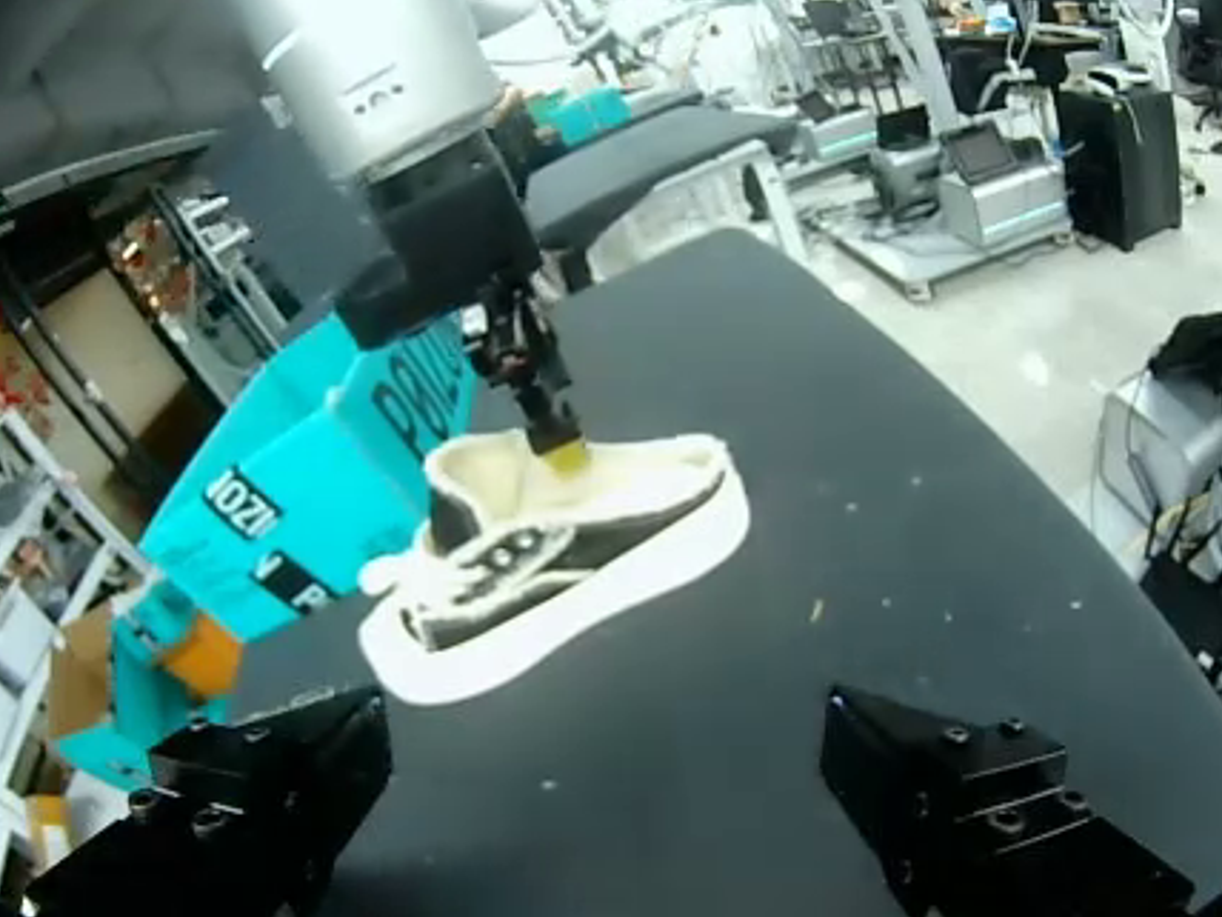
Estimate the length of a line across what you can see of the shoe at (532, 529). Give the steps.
Actual size ≈ 12.9 cm
Endpoints: (481, 434), (586, 627)
Size in the image = √((586 - 481)² + (627 - 434)²) = 220 px
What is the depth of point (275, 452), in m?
0.418
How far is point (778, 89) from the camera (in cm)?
371.5
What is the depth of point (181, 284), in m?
2.828
